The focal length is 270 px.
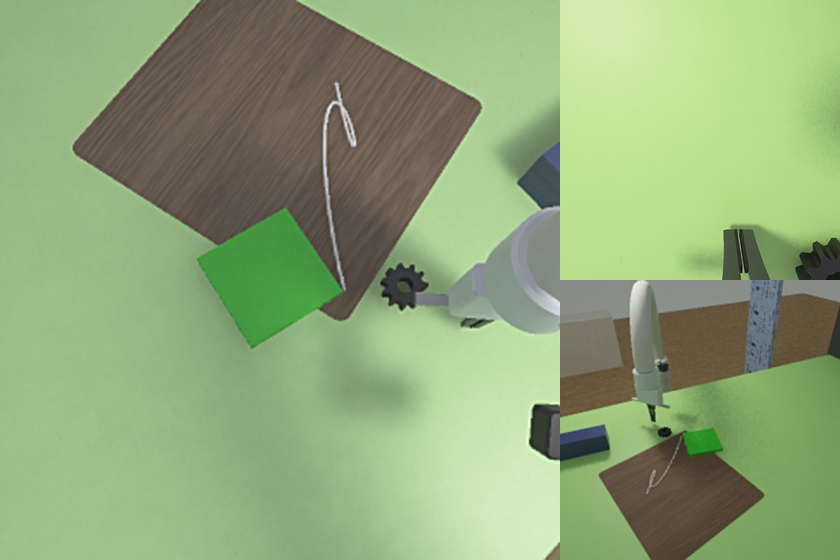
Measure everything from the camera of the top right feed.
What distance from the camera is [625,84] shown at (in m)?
0.13

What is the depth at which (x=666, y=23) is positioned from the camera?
0.12 meters

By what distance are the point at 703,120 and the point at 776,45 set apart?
50mm

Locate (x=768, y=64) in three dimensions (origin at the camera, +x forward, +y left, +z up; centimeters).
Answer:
(12.7, -3.3, 3.7)

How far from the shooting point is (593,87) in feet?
0.44

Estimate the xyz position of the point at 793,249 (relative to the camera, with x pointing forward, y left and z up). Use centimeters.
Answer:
(15.7, -5.6, -6.5)

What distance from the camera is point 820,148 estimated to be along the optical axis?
138 millimetres

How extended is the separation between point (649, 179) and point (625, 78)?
0.06m

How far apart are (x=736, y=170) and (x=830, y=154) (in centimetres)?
5.0

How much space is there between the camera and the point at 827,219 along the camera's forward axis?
0.15 metres

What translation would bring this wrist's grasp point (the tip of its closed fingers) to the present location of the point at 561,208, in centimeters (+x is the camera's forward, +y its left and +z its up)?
(1.0, 9.9, 1.2)

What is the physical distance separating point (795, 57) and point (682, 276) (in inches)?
5.60

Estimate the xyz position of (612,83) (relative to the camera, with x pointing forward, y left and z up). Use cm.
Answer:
(13.3, 4.2, 2.7)

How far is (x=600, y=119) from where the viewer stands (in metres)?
0.14

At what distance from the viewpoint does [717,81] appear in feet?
0.43

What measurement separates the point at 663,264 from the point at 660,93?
103mm

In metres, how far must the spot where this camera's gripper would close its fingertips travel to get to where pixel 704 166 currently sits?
0.04

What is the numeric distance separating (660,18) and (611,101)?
47mm

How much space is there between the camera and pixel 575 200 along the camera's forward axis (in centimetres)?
15.4

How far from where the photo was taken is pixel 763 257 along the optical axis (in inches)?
6.27
